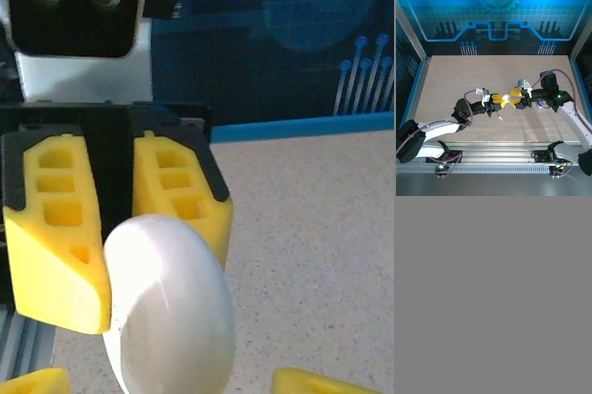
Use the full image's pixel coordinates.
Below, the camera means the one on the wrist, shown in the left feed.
Question: What horizontal-and-vertical displacement aligns the gripper with the case @ (168, 316) (cm)? Just the number. Use signs: + is right and down.
Answer: -0.1, -2.1

Question: Let me know the depth of the case @ (168, 316). Give it in cm. Just the number.
Answer: 8.2

